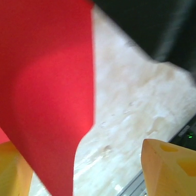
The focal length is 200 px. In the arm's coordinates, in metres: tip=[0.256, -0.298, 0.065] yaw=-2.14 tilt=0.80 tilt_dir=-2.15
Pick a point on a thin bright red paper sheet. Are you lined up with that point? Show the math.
Thin bright red paper sheet: at (18, 51)
Going straight down, the gripper lands at: (31, 104)
Error right in the image ≈ -0.003 m
Error up in the image ≈ 0.035 m
Image right, in the arm's axes = (cos(yaw), sin(yaw)) = (cos(-2.14), sin(-2.14)) = (-0.539, -0.842)
Image up, in the arm's axes = (-sin(yaw), cos(yaw)) = (0.842, -0.539)
Move = error right × image right + error up × image up = -0.003 × (-0.539, -0.842) + 0.035 × (0.842, -0.539) = (0.031, -0.016) m
Goal = tip + move = (0.256, -0.298) + (0.031, -0.016) = (0.287, -0.314) m
Length of the move = √(0.031² + (-0.016)²) = 0.035 m
Lined up (within 0.02 m)? 0.035 ≥ 0.02, so no
